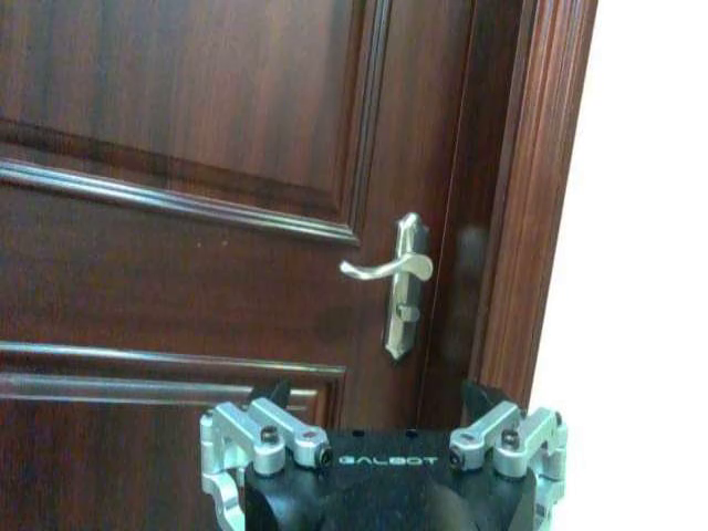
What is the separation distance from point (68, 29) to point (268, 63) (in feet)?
0.61

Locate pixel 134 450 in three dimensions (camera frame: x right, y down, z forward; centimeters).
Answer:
(-25.9, 15.7, 40.6)

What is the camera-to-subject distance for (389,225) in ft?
1.54

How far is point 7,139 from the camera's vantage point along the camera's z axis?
33.9cm

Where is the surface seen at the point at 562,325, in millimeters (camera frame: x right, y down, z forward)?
(249, 55, 449)

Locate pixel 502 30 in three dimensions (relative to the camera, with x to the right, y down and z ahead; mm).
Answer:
(164, -207, 423)

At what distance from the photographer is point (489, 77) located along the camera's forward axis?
43.7 centimetres

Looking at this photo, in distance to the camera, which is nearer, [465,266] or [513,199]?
[513,199]

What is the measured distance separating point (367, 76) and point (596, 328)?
377 mm

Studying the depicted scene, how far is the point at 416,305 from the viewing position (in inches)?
19.07

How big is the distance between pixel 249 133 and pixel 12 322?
274 millimetres

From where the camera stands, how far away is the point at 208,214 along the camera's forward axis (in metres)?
0.40

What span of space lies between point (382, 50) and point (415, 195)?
139mm

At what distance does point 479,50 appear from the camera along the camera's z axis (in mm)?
454

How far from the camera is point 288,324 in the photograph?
0.44m

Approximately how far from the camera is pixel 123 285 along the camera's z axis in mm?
382

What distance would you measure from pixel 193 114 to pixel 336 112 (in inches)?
6.24

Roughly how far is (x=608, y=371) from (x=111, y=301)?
23.92 inches

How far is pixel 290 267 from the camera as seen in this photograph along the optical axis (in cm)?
43.5

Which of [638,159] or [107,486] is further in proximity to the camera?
[638,159]

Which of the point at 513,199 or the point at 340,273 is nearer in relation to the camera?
the point at 513,199
